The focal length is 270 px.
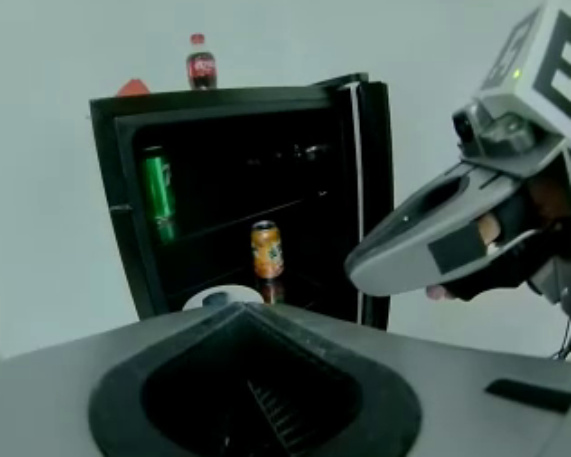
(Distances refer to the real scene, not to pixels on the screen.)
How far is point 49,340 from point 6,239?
0.771 feet

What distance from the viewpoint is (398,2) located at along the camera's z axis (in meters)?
0.551

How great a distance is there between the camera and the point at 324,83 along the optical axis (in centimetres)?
39.2

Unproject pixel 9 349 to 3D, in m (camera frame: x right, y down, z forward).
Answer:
(-0.535, 0.282, 0.379)

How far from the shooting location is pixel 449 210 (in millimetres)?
133

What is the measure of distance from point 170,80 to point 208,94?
33.9cm

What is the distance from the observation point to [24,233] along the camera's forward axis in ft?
1.210

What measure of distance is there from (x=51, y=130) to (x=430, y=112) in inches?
33.88

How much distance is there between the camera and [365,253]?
161mm

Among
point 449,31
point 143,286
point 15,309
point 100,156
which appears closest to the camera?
point 100,156

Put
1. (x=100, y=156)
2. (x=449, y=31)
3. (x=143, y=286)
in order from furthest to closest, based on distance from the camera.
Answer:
(x=449, y=31), (x=143, y=286), (x=100, y=156)

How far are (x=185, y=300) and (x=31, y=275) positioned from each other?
318mm

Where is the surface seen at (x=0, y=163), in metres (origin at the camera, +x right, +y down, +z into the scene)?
(-0.488, -0.091, 0.309)

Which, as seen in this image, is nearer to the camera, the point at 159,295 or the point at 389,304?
the point at 159,295

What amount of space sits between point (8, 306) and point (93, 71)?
1.623 feet

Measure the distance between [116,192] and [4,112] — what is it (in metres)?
0.358

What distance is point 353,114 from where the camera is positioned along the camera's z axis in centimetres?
39.9

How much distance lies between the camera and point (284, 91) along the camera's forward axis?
12.65 inches

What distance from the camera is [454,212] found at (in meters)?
0.127

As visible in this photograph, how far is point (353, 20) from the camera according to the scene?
625 millimetres

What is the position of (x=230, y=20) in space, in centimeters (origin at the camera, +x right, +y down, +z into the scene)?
(-13.0, -54.4, 57.4)

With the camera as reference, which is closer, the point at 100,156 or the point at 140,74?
the point at 100,156

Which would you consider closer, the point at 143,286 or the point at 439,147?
the point at 143,286
